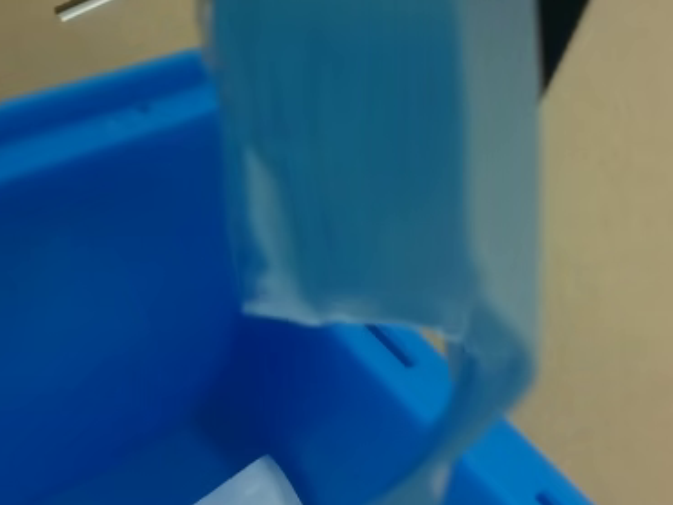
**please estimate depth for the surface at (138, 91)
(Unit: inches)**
8.6

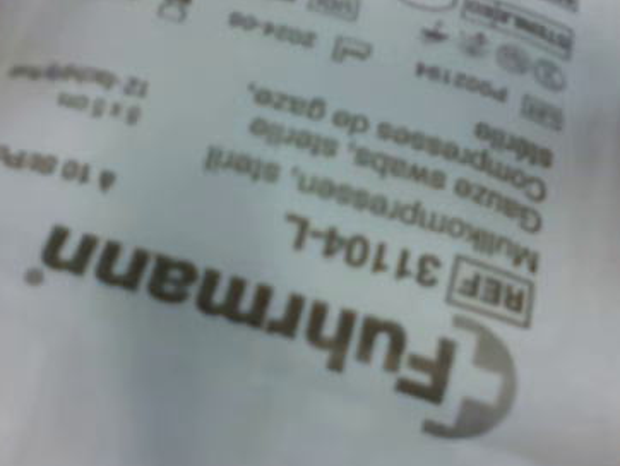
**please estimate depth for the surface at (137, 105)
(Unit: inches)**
3.9

